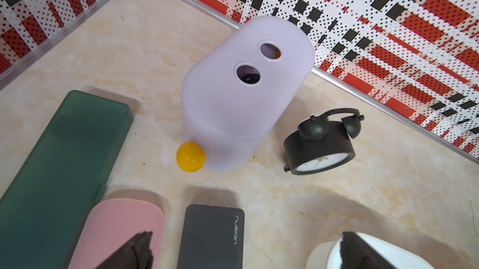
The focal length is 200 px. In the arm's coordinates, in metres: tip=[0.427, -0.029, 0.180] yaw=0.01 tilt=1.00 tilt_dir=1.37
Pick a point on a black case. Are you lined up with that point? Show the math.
Black case: pixel (211, 262)
Spot straight below the gripper: (201, 244)
Error right in the picture: about 0.011 m
Error up in the picture: about -0.015 m
Picture right, in the arm's axes = (cos(yaw), sin(yaw)) = (cos(0.01), sin(0.01)) = (1.000, 0.010)
Picture up, in the arm's axes = (-sin(yaw), cos(yaw)) = (-0.010, 1.000)
Move = error right * picture right + error up * picture up = 0.011 * (1.000, 0.010) + (-0.015) * (-0.010, 1.000) = (0.011, -0.015) m
Target = tip + move = (0.427, -0.029) + (0.011, -0.015) = (0.438, -0.044) m
Distance to move = sqrt(0.011^2 + (-0.015)^2) = 0.019 m
Lined up (within 0.02 m)? 0.019 < 0.02, so yes
